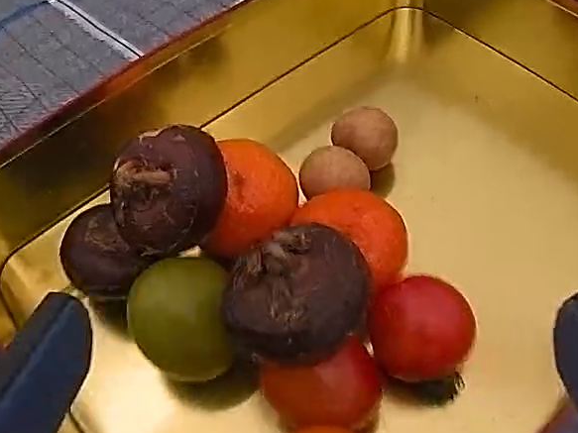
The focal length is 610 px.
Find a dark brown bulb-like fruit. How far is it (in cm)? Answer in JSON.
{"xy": [296, 294], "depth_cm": 14.6}
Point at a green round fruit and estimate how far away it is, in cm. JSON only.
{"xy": [175, 303], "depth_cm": 16.6}
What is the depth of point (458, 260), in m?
0.208
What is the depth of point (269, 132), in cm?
25.3
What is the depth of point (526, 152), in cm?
23.9
